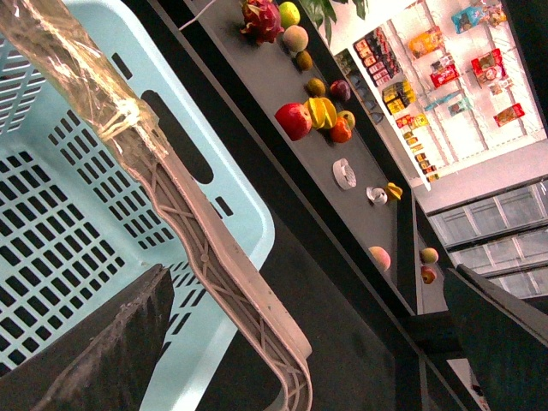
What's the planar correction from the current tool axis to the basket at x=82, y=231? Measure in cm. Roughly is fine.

Left by 23cm, then down by 15cm

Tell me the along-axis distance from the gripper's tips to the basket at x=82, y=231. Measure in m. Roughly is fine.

About 0.25m

